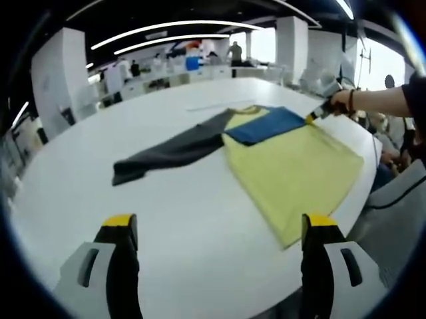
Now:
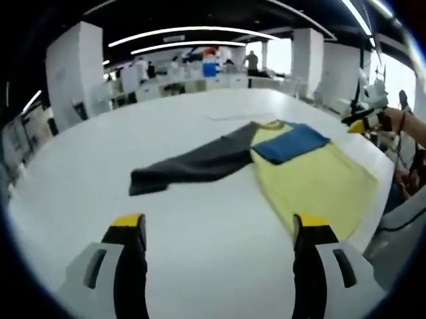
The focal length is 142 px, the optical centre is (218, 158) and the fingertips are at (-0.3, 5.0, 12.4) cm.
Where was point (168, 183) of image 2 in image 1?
[147, 170]
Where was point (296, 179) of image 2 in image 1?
[269, 159]
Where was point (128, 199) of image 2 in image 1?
[112, 189]
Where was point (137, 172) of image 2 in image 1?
[119, 163]
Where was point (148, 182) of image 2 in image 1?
[129, 171]
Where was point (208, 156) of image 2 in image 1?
[183, 143]
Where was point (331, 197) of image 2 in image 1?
[308, 175]
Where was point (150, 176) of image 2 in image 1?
[130, 166]
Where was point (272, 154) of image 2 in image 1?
[245, 137]
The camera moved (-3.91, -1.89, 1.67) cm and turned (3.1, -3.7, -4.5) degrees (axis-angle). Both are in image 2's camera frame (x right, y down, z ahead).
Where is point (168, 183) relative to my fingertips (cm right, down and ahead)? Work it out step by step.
Match in image 1: (147, 170)
Lens distortion: too large to triangulate
Estimated depth ≈ 26.9 cm
Right of the camera ≈ -9.9 cm
Down from the camera ≈ 5.0 cm
Offset = (right, down, depth) - fingertips = (-9.9, 5.0, 26.9) - (-0.3, 5.0, 12.4) = (-9.6, 0.0, 14.5) cm
Between the fingers? no
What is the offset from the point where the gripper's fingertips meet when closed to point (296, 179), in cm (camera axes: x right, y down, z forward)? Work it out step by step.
Match in image 1: (269, 159)
Lens distortion: too large to triangulate
Estimated depth ≈ 26.5 cm
Right of the camera ≈ 16.4 cm
Down from the camera ≈ 4.6 cm
Offset = (right, down, depth) - fingertips = (16.4, 4.6, 26.5) - (-0.3, 5.0, 12.4) = (16.7, -0.4, 14.1) cm
Between the fingers? no
